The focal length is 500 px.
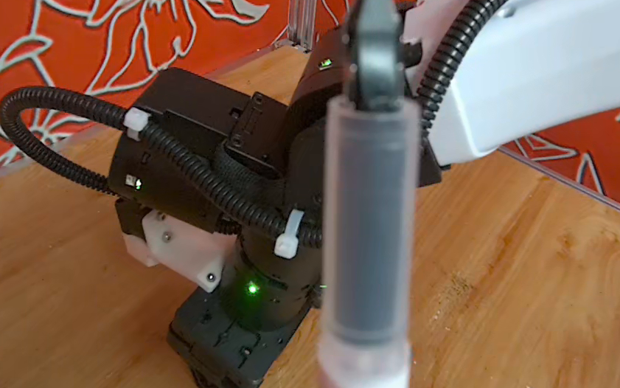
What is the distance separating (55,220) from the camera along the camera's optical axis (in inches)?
19.85

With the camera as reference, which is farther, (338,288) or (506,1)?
(506,1)

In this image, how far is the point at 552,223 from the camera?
56.2cm

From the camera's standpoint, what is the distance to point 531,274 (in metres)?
0.504

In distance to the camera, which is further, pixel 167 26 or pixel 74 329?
pixel 167 26

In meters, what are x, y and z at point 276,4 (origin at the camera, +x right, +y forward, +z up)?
(-0.053, 0.809, 0.297)

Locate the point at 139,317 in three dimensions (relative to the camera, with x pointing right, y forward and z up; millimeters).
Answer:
(-140, 437, -94)

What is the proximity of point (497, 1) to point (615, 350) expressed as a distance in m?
0.400

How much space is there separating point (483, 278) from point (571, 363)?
0.102 m

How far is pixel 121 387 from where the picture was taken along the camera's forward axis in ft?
1.297

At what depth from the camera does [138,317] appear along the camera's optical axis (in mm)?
437

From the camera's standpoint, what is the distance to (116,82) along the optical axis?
2.093ft

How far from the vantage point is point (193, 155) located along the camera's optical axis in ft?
0.769

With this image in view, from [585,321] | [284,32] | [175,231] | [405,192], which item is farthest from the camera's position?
[284,32]

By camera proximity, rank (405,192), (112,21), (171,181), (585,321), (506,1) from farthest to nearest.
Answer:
(112,21), (585,321), (171,181), (506,1), (405,192)

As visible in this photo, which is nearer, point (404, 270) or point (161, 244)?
point (404, 270)

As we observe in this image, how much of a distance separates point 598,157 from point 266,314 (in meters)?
0.568

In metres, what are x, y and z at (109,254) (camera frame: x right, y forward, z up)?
(-0.184, 0.483, -0.049)

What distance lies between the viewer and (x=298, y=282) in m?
0.281

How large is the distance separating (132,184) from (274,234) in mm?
75

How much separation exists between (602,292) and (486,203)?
0.146 m

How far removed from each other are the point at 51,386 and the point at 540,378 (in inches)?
15.18

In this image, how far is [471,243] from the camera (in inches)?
20.90
